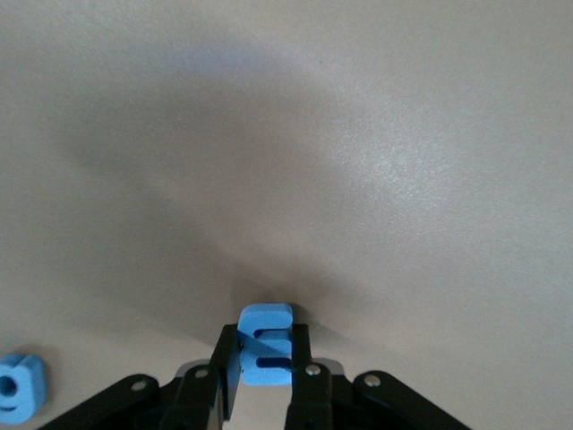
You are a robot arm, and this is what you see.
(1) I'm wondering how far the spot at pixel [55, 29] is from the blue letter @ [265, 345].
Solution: 15.2 cm
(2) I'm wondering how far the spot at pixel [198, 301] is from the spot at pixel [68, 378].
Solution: 7.7 cm
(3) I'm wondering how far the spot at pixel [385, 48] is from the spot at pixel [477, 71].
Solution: 3.8 cm
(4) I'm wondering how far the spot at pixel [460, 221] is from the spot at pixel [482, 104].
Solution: 4.9 cm
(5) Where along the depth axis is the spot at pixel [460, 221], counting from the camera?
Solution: 15.0 cm
